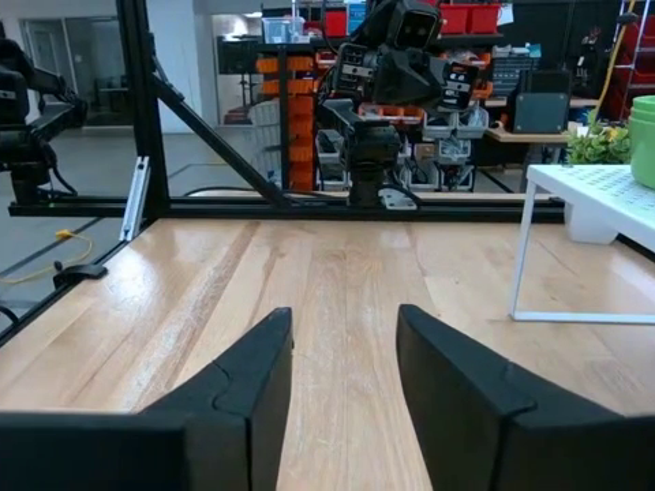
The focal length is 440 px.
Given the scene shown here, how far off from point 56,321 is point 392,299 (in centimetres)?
36.7

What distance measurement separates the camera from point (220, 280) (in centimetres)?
54.6

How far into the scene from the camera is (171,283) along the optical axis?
0.54 metres

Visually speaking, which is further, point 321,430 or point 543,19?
point 543,19

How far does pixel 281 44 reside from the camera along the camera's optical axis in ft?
9.60

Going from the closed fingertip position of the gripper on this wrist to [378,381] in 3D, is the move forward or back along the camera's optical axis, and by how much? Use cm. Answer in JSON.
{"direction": "forward", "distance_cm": 26.6}

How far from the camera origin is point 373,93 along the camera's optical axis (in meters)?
0.55

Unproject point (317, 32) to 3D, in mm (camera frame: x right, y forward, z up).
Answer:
(-72, 2927, 1416)

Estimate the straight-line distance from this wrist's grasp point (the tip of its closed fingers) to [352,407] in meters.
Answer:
0.26

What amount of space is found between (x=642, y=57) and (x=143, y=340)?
18.760ft

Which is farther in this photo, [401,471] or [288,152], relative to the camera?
[288,152]

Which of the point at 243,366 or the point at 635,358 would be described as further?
the point at 635,358

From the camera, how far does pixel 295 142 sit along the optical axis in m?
3.13

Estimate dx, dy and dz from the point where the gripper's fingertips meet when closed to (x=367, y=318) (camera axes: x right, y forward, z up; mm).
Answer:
(38, 358, -58)

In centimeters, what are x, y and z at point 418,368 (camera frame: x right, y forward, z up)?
(1.8, 9.1, -2.5)

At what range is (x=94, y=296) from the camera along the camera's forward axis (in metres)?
0.50

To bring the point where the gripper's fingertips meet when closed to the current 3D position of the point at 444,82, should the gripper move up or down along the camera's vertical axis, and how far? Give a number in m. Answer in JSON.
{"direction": "up", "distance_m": 0.223}

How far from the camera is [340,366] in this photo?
392mm

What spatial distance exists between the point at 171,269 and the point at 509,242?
0.49 metres

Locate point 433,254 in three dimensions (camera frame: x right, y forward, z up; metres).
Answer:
(0.146, 0.626, -0.012)

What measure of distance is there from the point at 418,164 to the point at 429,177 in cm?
11.1

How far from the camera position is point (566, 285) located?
538 millimetres

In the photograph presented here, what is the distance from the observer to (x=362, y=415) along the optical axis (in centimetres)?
33.9

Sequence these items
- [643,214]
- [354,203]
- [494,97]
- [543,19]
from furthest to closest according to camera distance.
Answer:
[543,19]
[494,97]
[354,203]
[643,214]

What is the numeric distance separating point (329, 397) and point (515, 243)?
1.417ft

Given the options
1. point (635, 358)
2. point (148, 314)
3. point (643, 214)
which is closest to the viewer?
point (643, 214)

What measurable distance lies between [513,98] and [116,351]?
2555 mm
